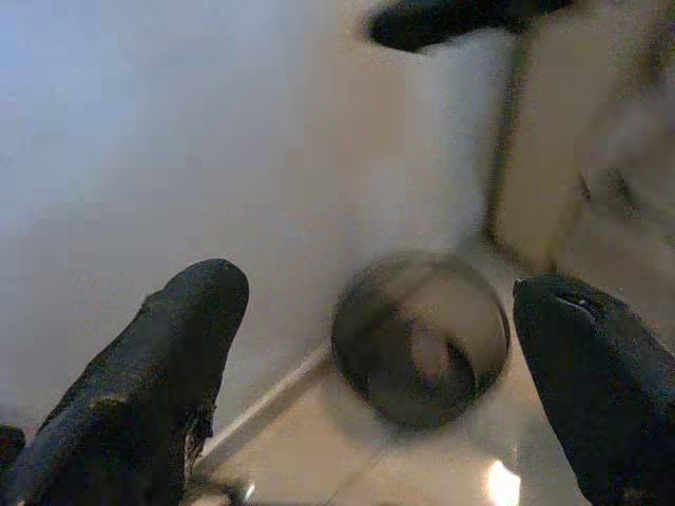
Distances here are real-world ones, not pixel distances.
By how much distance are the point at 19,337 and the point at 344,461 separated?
24.06 inches

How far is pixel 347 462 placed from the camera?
801 mm

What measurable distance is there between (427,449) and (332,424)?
0.605 feet

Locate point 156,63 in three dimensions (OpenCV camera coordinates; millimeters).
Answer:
(-129, -134, 298)

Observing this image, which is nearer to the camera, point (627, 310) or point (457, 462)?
point (627, 310)

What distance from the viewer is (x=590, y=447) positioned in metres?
0.073

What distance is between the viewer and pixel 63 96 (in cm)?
27.5

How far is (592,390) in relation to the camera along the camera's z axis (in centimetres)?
7.2

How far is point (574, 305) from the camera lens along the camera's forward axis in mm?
79

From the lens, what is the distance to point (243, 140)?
0.387 m

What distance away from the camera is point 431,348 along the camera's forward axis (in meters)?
0.831

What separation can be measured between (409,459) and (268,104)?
68.9 centimetres

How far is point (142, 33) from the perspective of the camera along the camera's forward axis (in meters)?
0.281

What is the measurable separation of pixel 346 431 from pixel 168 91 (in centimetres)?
70.1

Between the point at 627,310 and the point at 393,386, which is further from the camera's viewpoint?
the point at 393,386

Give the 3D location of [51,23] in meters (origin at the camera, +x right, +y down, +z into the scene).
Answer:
(-0.168, -0.134, 0.248)

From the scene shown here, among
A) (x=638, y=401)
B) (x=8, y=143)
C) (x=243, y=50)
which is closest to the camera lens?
(x=638, y=401)

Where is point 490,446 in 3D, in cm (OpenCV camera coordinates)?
(27.9, 35.6, 79.2)

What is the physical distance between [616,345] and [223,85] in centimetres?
33.9

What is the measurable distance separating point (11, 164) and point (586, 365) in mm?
341

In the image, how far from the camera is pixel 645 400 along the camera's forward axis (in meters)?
0.061

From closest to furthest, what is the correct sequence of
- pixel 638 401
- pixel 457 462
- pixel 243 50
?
1. pixel 638 401
2. pixel 243 50
3. pixel 457 462

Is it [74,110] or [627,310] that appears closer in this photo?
[627,310]
